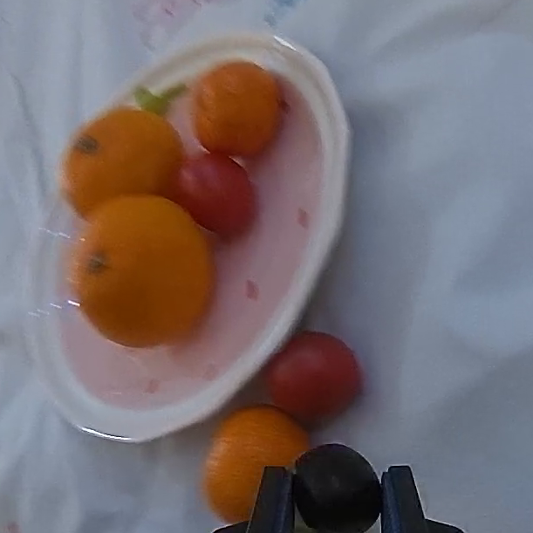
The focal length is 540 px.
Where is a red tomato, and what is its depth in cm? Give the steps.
Position in the image: (316, 376)
Endpoints: (283, 412), (347, 345)
Size in the image = √((347 − 283)² + (412 − 345)²) = 93 px
True size ≈ 3.1 cm
Depth = focal length × true size / size in the image = 540 × 3.1 / 93 = 18.0 cm
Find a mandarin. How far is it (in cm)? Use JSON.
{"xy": [248, 457], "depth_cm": 17.4}
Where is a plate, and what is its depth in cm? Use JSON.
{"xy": [311, 117], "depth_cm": 20.2}
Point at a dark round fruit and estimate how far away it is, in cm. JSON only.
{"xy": [335, 494], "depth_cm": 11.9}
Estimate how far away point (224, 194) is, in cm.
21.0
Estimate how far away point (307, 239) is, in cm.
20.6
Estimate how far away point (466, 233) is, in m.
0.17
